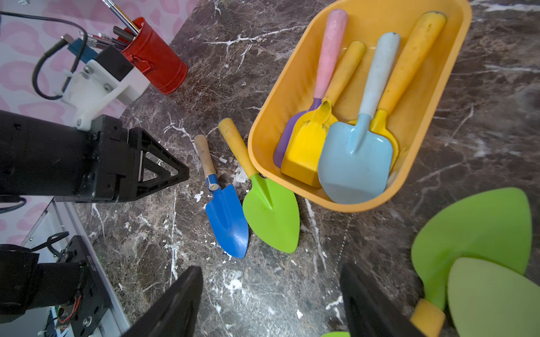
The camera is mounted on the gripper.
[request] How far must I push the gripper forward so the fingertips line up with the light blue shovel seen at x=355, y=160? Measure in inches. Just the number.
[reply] 5.0
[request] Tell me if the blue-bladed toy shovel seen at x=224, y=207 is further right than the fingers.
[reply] no
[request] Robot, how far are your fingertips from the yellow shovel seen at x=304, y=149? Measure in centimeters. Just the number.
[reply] 17.0
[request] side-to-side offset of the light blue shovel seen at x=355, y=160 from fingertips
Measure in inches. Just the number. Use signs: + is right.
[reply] 3.7
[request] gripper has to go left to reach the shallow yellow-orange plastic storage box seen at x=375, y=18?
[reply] no
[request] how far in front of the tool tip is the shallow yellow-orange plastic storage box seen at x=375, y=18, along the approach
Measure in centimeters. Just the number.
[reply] 23.5
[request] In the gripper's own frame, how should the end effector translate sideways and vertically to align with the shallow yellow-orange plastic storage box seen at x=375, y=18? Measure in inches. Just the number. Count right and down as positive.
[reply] (5.4, -5.6)
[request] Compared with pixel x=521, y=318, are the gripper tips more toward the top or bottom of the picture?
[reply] top
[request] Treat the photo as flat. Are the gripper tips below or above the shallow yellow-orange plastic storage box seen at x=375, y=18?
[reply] below
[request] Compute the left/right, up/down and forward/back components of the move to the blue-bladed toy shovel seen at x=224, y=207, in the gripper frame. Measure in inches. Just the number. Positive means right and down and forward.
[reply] (-2.6, 3.4, 6.5)
